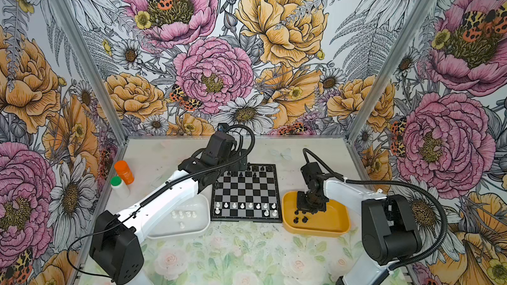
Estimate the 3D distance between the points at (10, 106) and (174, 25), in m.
0.57
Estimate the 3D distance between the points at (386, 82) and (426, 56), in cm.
19.2
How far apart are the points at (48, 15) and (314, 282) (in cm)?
123.4
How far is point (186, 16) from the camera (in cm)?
86.0
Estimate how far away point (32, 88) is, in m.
0.70
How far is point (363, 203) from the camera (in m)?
0.52
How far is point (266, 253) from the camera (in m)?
0.86
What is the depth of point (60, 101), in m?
0.82
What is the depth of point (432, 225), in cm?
79.4
